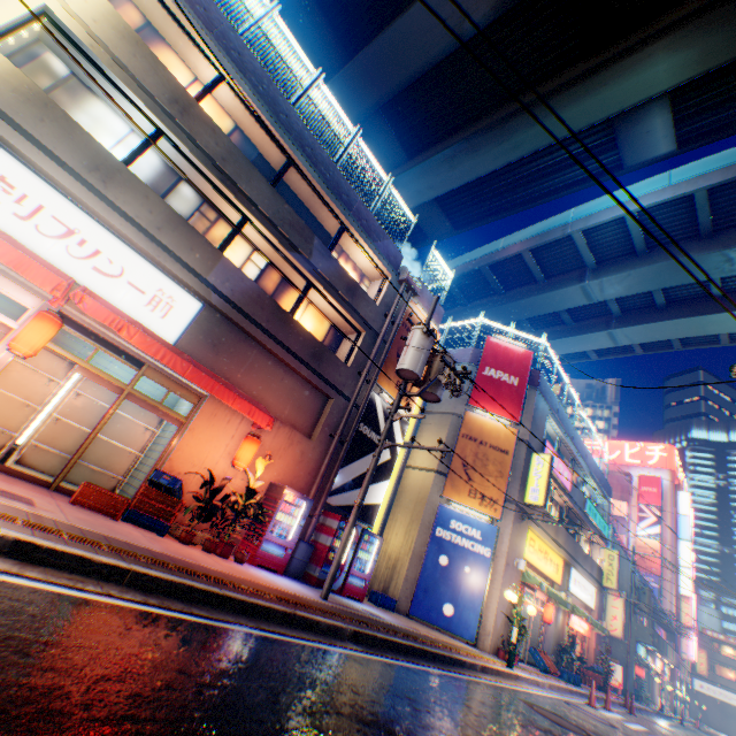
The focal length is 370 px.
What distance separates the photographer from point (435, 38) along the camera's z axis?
61.2 feet

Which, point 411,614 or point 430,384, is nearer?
point 430,384

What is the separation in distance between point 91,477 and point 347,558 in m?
7.50

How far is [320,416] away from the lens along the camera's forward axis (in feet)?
41.5

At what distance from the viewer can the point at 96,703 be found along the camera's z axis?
219 cm

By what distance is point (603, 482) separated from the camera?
2703 centimetres

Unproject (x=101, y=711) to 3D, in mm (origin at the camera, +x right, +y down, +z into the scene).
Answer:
(-1547, 1995, 2139)

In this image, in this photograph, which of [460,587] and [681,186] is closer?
[460,587]

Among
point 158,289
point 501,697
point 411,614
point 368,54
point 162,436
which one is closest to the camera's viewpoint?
point 501,697

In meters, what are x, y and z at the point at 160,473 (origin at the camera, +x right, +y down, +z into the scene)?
(-4.49, 2.27, 7.95)

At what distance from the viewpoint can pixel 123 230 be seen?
28.1 ft

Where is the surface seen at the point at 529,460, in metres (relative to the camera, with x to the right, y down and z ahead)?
(7.81, 4.48, 17.80)

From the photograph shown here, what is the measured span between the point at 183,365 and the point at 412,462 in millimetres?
12291

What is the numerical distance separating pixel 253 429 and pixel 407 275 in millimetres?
8993

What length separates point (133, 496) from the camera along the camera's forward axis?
855 centimetres

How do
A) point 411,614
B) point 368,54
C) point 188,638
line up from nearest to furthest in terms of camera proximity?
point 188,638
point 411,614
point 368,54

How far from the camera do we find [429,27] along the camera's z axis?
723 inches

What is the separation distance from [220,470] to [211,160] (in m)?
8.50

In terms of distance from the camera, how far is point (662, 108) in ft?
61.4

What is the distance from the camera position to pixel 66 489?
25.3 ft

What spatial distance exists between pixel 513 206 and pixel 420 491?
21.5 metres

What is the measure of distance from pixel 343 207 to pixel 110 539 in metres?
12.2

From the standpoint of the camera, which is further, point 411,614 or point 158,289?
point 411,614
